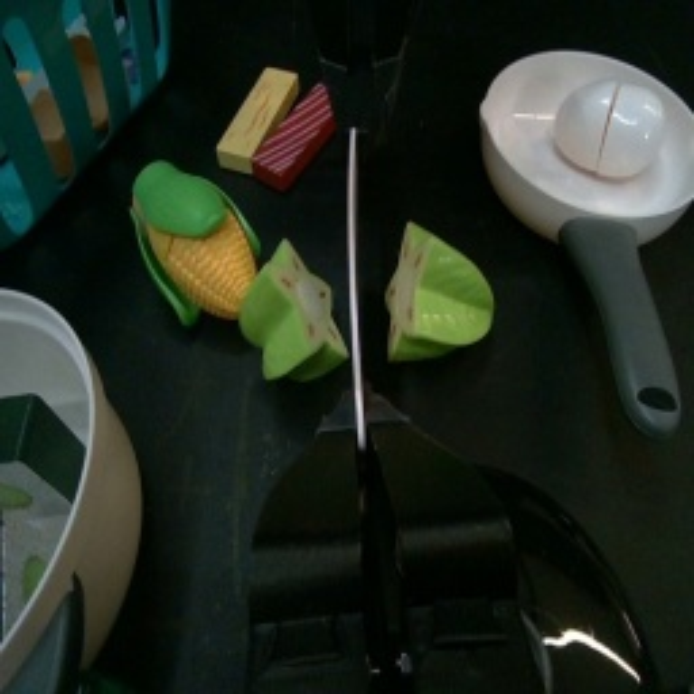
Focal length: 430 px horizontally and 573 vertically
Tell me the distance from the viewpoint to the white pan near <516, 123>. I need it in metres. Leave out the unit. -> 0.252
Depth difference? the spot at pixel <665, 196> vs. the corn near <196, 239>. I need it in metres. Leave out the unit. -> 0.029
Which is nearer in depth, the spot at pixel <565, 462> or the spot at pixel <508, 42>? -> spot at pixel <565, 462>
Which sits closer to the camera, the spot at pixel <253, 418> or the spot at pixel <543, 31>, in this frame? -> spot at pixel <253, 418>
